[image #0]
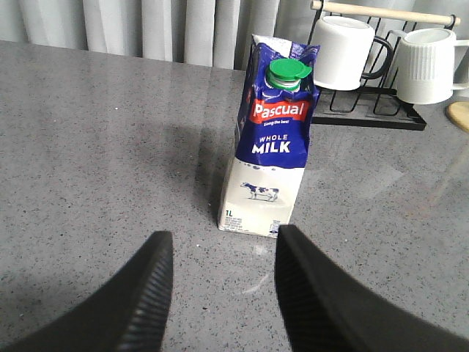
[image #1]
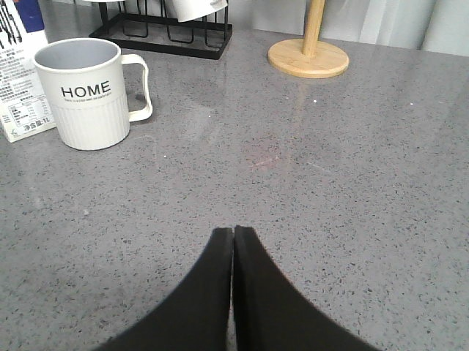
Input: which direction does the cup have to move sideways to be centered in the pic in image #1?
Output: right
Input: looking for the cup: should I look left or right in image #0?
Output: right
